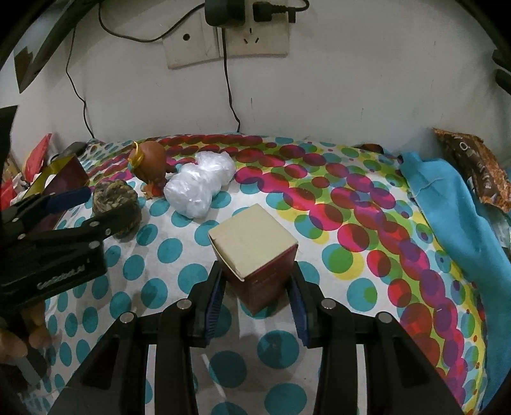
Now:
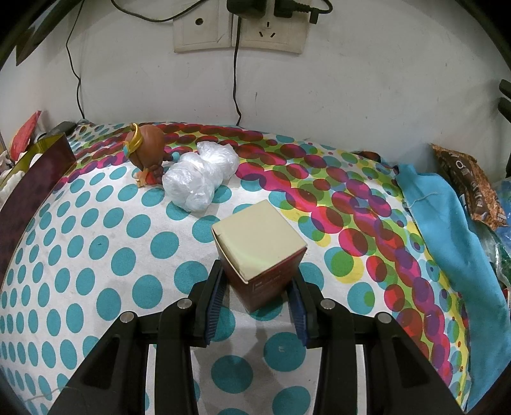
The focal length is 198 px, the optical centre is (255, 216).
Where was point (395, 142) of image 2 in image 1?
[396, 131]
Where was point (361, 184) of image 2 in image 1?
[362, 178]
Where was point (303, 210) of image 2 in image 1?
[301, 209]
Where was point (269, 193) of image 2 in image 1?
[266, 195]
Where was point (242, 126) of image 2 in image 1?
[242, 132]
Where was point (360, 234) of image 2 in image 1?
[361, 228]
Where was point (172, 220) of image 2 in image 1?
[177, 227]
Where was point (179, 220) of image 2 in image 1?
[182, 226]
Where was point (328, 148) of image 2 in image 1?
[327, 145]
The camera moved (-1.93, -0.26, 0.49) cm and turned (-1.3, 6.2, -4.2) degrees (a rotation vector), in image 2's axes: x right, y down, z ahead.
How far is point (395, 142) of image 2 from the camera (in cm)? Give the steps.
In image 1: (396, 131)
Lens distortion: too large to triangulate
Depth ≈ 20.9 cm
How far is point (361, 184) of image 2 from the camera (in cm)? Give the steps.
In image 1: (362, 178)
Lens distortion: too large to triangulate
Depth ≈ 19.6 cm
